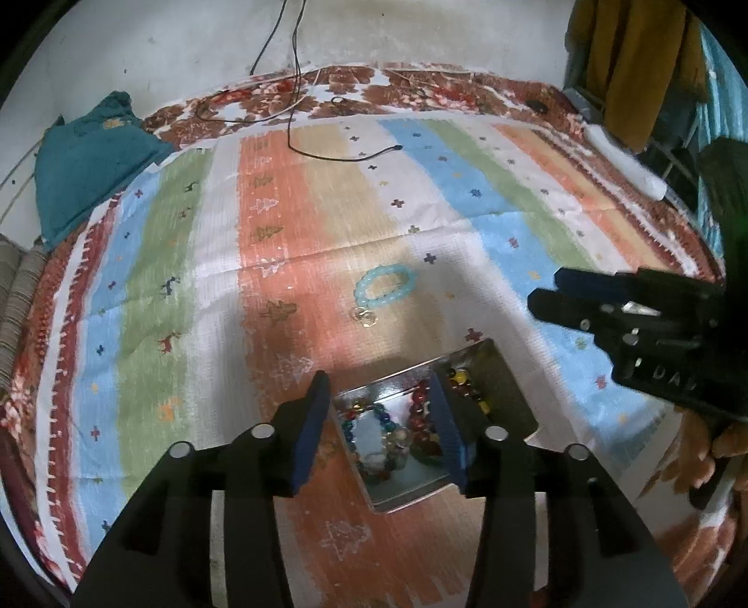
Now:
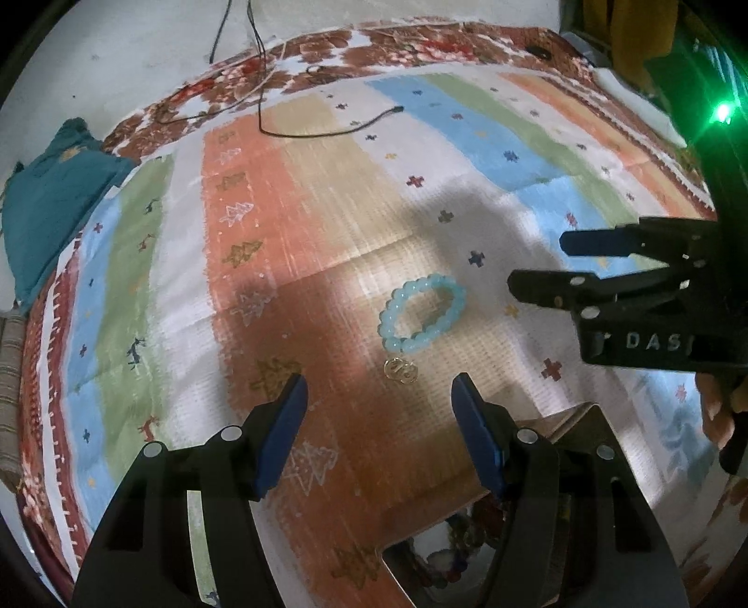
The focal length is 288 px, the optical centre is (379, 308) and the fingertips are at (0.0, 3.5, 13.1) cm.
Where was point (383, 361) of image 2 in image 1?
[353, 311]
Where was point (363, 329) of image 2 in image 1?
[343, 290]
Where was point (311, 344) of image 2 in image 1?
[306, 295]
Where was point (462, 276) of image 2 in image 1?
[417, 268]
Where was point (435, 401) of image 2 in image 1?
[385, 339]
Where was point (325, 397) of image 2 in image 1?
[310, 327]
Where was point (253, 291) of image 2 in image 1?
[271, 257]
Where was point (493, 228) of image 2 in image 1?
[447, 240]
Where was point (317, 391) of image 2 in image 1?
[305, 323]
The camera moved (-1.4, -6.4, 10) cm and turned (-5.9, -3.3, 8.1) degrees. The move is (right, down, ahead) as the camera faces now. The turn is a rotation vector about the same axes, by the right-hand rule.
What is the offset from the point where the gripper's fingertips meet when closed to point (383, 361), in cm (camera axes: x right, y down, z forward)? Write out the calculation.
In image 1: (353, 311)
Lens distortion: small
Corrected for the turn = (353, 311) rotated by (5.9, 3.3, -8.1) degrees = (368, 284)
Shift in y = 284 − 361 = -77 px
Pixels from centre = 284 − 308 = -24 px
Depth = (focal length × move down − pixels from centre × move ahead) ÷ shift = (288 × (-6.4) − (-24) × 10) ÷ (-77) = (-1843.2 − (-240)) ÷ (-77) = -1603.2 ÷ (-77) = 20.8 cm
Right of the camera = (x − centre x) × depth ÷ focal length = (383 − 379) × 20.8 ÷ 288 = 0.3 cm
Down from the camera = (y − centre y) × depth ÷ focal length = (361 − 308) × 20.8 ÷ 288 = 3.8 cm
From the fingertips = (right, down, depth) − fingertips = (0.3, 3.8, 20.8) − (0.0, 3.5, 13.1) = (0.3, 0.3, 7.7) cm
If I closed now, would that point be between the fingertips? no
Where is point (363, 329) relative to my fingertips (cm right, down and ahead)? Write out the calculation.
In image 1: (343, 290)
Lens distortion: small
Corrected for the turn = (343, 290) rotated by (5.9, 3.3, -8.1) degrees = (355, 264)
Shift in y = 264 − 329 = -65 px
Pixels from centre = 264 − 308 = -44 px
Depth = (focal length × move down − pixels from centre × move ahead) ÷ shift = (288 × (-6.4) − (-44) × 10) ÷ (-65) = (-1843.2 − (-440)) ÷ (-65) = -1403.2 ÷ (-65) = 21.6 cm
Right of the camera = (x − centre x) × depth ÷ focal length = (363 − 379) × 21.6 ÷ 288 = -1.2 cm
Down from the camera = (y − centre y) × depth ÷ focal length = (329 − 308) × 21.6 ÷ 288 = 1.6 cm
From the fingertips = (right, down, depth) − fingertips = (-1.2, 1.6, 21.6) − (0.0, 3.5, 13.1) = (-1.2, -1.9, 8.5) cm
If I closed now, would that point be between the fingertips? no
